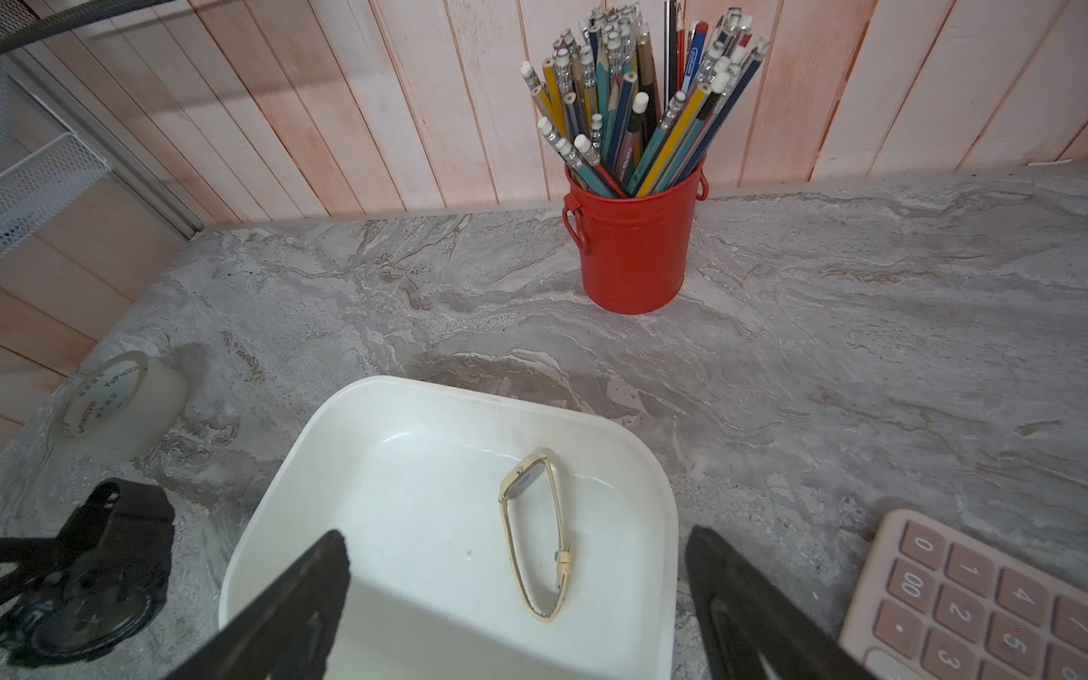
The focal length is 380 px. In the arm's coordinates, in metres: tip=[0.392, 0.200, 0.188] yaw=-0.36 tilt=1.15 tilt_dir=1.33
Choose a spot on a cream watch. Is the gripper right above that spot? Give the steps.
Cream watch: pixel (538, 530)
Where the gripper would land: (594, 615)
Offset right in the picture: about -0.033 m
Offset up in the picture: about 0.045 m
Picture right, in the arm's axes = (cos(yaw), sin(yaw)) = (cos(-0.36), sin(-0.36)) = (0.936, -0.352)
Picture up, in the arm's axes = (-sin(yaw), cos(yaw)) = (0.352, 0.936)
Move = offset right * picture right + offset up * picture up = -0.033 * (0.936, -0.352) + 0.045 * (0.352, 0.936) = (-0.015, 0.054) m
Target = tip + move = (0.392, 0.200) + (-0.015, 0.054) = (0.377, 0.254) m
Length of the move = sqrt((-0.015)^2 + 0.054^2) = 0.056 m
Lined up (within 0.02 m)? 0.056 >= 0.02, so no
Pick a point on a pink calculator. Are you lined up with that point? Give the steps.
Pink calculator: pixel (971, 595)
Where the gripper would land: (594, 615)
Offset right in the picture: about 0.183 m
Offset up in the picture: about 0.007 m
Picture right, in the arm's axes = (cos(yaw), sin(yaw)) = (cos(-0.36), sin(-0.36)) = (0.936, -0.352)
Picture up, in the arm's axes = (-sin(yaw), cos(yaw)) = (0.352, 0.936)
Move = offset right * picture right + offset up * picture up = 0.183 * (0.936, -0.352) + 0.007 * (0.352, 0.936) = (0.174, -0.058) m
Target = tip + move = (0.392, 0.200) + (0.174, -0.058) = (0.566, 0.142) m
Length of the move = sqrt(0.174^2 + (-0.058)^2) = 0.183 m
Lined up (within 0.02 m)? 0.183 >= 0.02, so no
